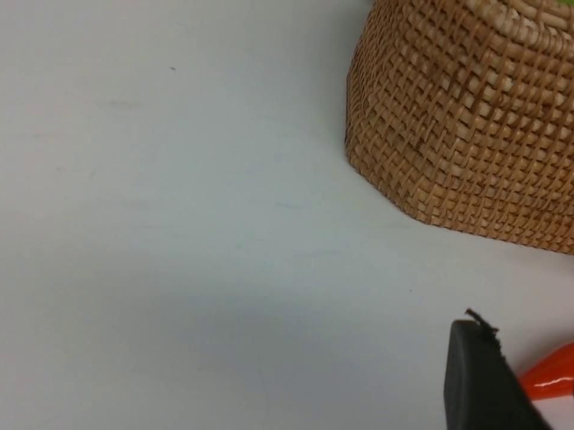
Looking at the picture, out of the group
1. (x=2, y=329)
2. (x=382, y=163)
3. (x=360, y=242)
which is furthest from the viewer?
(x=382, y=163)

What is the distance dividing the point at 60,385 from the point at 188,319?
5.2 cm

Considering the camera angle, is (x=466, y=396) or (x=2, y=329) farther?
(x=2, y=329)

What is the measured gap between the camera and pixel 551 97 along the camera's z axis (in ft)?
0.801

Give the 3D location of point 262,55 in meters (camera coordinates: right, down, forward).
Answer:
(-0.017, -0.114, 0.392)

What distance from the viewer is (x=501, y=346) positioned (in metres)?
0.259

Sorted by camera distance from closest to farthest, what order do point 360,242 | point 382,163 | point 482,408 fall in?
point 482,408, point 360,242, point 382,163

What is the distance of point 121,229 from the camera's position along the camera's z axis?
0.829ft

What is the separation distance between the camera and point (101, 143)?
11.36 inches

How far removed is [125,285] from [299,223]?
0.093 metres

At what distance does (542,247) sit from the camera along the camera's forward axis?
315mm

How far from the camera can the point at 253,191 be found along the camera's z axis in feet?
0.957

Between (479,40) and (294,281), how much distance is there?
0.454 feet

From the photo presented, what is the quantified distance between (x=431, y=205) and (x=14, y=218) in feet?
0.671

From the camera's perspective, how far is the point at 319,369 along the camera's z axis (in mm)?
226

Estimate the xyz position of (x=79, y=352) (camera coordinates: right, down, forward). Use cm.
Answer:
(-7.7, 5.1, 20.8)

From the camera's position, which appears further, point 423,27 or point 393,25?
point 393,25

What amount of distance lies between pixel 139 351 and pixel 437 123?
17.5 centimetres

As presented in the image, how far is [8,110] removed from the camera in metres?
0.289

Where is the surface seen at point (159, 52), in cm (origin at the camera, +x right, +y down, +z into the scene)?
(-8.2, -10.6, 36.1)

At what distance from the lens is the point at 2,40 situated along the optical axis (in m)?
0.329

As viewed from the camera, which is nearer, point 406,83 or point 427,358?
point 427,358

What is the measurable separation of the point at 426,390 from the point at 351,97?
0.650 ft
